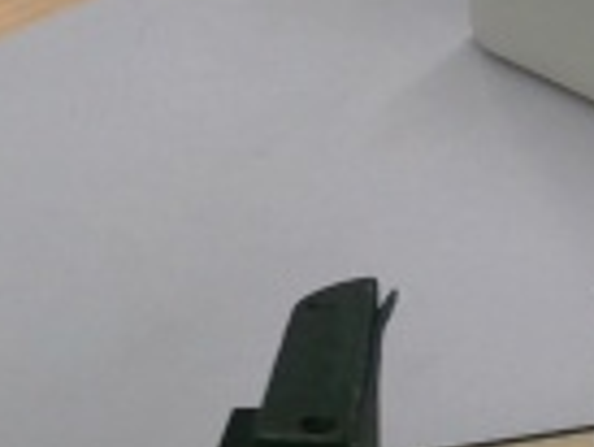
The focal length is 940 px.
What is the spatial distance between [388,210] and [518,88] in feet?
0.253

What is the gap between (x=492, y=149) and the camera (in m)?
0.301

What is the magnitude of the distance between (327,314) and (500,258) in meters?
0.175

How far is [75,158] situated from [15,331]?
7.3cm

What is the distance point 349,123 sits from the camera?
1.036ft

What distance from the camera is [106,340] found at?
0.254m

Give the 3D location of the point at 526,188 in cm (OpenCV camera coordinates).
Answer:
(7.2, -1.1, 28.7)

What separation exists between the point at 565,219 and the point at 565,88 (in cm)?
6.7

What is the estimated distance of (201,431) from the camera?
9.03 inches

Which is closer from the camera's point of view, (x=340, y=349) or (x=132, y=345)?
(x=340, y=349)

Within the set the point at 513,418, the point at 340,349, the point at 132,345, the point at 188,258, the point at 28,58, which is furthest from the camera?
the point at 28,58

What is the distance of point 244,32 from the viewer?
0.361 meters

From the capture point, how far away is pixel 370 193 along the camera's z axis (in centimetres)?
29.0

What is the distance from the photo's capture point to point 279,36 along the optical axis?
0.356 metres

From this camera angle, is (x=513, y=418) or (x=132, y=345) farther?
(x=132, y=345)

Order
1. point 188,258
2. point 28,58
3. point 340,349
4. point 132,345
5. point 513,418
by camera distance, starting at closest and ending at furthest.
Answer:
1. point 340,349
2. point 513,418
3. point 132,345
4. point 188,258
5. point 28,58

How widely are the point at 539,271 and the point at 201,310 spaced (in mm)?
95

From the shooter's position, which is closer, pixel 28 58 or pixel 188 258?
pixel 188 258

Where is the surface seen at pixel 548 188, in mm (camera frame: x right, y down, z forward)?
(78, -11, 287)

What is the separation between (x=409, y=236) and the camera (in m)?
0.275

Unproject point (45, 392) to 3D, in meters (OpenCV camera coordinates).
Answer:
(-0.063, 0.043, 0.242)

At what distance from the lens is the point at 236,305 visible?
0.259m

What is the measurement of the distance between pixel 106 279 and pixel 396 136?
0.104m
